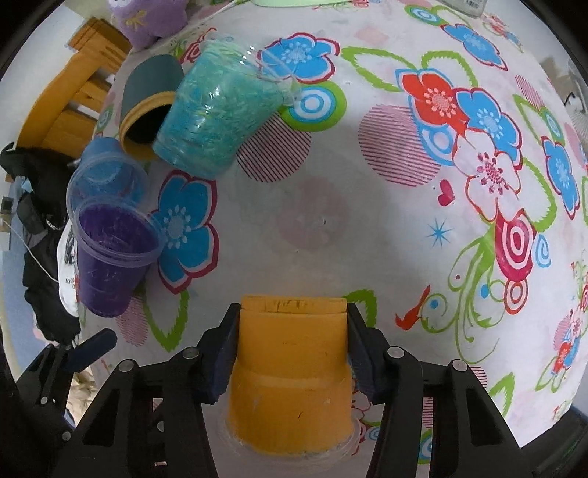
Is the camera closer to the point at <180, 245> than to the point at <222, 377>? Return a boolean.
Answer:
false
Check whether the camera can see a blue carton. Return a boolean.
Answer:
false
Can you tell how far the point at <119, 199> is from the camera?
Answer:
around 15.3 cm
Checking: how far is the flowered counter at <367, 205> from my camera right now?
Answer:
around 13.1 cm
